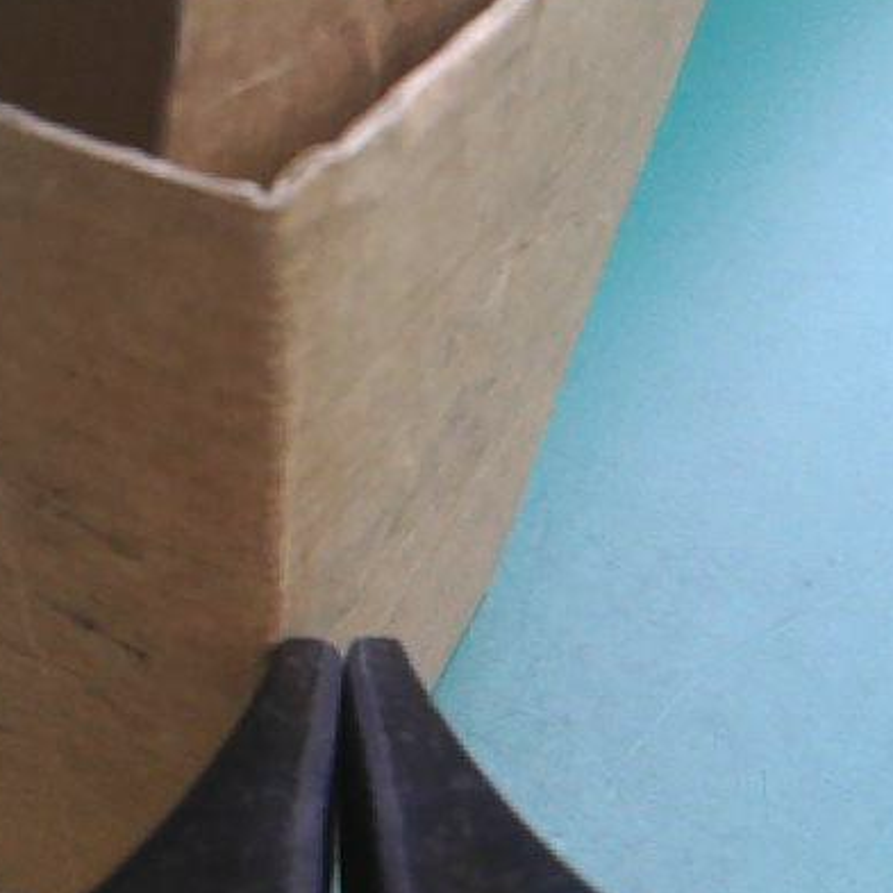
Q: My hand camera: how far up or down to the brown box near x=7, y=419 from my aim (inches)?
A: up by 1.4 inches
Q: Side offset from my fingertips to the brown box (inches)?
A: left by 1.3 inches
